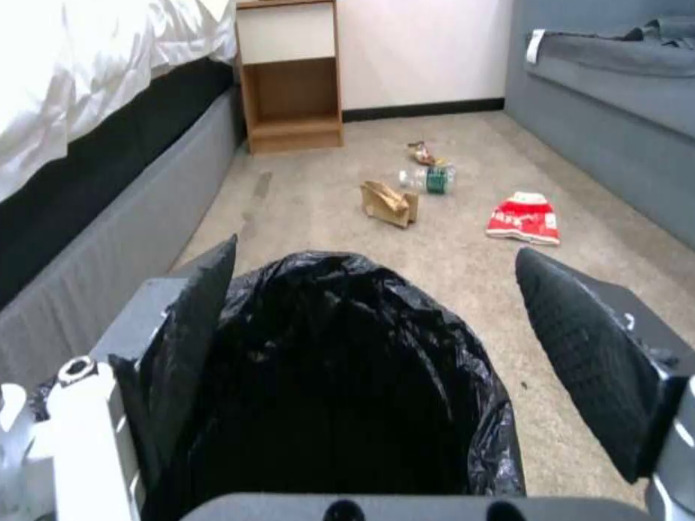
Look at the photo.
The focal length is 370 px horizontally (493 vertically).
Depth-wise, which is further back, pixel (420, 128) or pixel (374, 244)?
Pixel (420, 128)
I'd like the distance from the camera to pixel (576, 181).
1.16 m
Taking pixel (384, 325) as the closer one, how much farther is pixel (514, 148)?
1.09 m
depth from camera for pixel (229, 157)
1.39 m
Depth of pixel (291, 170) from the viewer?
1.36 m
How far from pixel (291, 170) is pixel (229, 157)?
0.25 m
